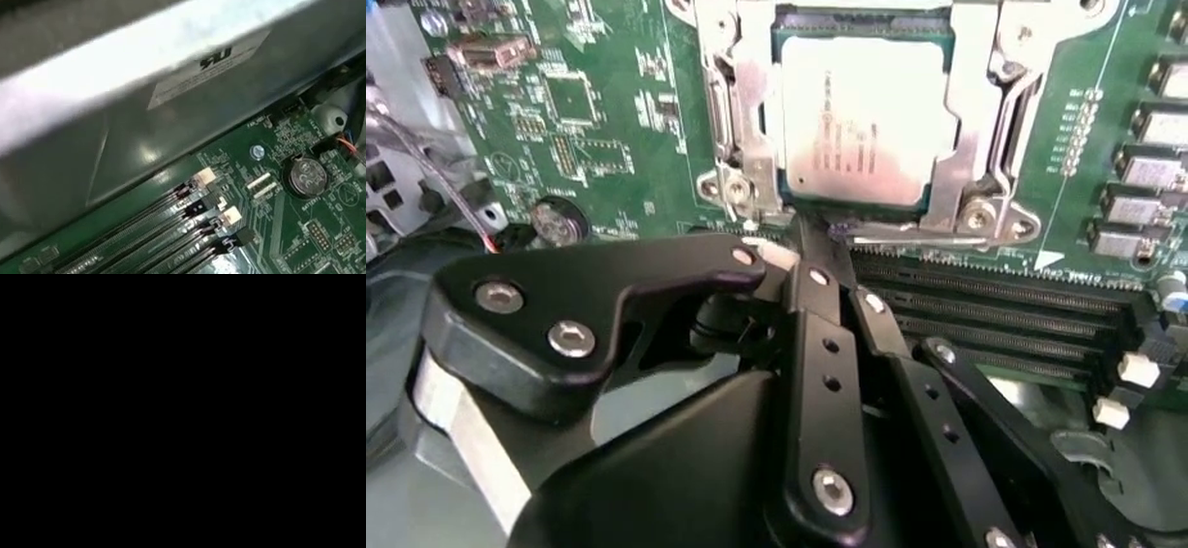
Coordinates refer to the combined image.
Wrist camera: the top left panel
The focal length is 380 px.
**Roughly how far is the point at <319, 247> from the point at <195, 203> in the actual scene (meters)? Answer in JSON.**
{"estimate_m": 0.07}

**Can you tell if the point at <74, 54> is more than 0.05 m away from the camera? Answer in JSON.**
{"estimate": false}

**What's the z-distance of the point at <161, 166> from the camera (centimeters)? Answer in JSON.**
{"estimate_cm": 18}

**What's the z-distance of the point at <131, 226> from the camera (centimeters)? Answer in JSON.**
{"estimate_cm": 17}

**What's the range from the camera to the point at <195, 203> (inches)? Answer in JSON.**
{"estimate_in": 7}

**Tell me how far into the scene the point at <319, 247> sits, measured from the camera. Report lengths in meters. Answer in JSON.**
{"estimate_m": 0.20}

